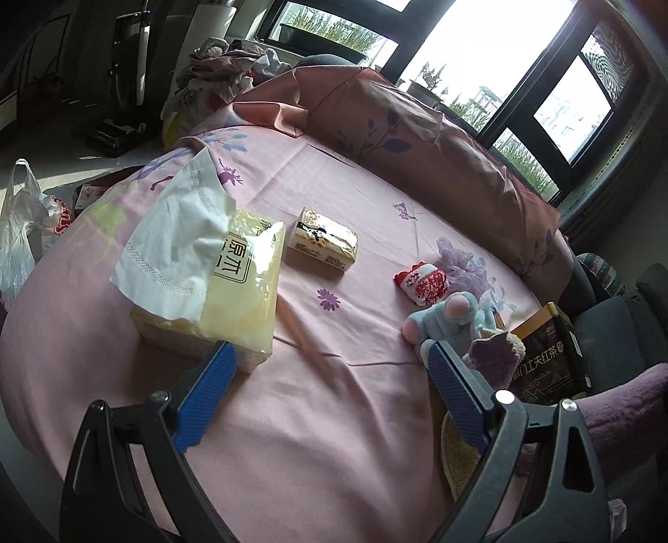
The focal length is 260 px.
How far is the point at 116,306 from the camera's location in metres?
0.14

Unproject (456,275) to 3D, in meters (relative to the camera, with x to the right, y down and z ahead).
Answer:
(0.186, 0.003, 0.358)

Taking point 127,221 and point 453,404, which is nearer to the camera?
point 453,404

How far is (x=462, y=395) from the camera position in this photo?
7.6 centimetres

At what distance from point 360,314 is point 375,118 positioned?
1.538 feet

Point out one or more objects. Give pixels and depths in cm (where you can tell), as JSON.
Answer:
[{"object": "blue plush toy", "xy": [449, 320], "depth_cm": 22.6}, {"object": "long pink pillow", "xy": [418, 125], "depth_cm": 51.0}, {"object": "large yellow tissue pack", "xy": [234, 292], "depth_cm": 15.0}, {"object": "pink sheet", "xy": [334, 439], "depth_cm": 16.6}, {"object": "vacuum", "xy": [130, 74]}, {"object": "small tissue pack", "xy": [325, 244], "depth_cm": 26.9}]

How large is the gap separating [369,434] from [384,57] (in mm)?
1360

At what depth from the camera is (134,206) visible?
194 millimetres

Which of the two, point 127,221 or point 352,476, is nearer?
point 352,476

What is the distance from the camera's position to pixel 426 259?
396mm

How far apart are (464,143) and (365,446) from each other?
2.217ft

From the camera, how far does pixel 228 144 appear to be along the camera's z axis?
13.07 inches

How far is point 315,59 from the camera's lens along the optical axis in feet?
1.54

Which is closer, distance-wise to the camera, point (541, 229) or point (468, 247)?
point (468, 247)

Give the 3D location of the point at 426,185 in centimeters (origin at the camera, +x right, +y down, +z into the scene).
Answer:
(22.0, -21.0, 56.2)

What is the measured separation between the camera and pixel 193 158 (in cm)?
14.3

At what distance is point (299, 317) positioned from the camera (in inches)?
8.61

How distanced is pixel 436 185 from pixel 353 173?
229 mm
